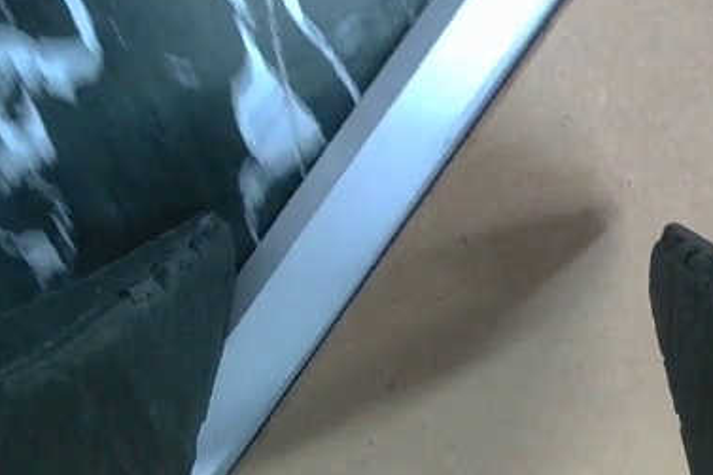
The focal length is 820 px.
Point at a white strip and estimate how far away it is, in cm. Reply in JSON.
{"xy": [469, 36], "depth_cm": 14.7}
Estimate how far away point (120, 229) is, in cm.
13.8
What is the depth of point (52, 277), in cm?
13.6
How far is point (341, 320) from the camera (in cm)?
15.1
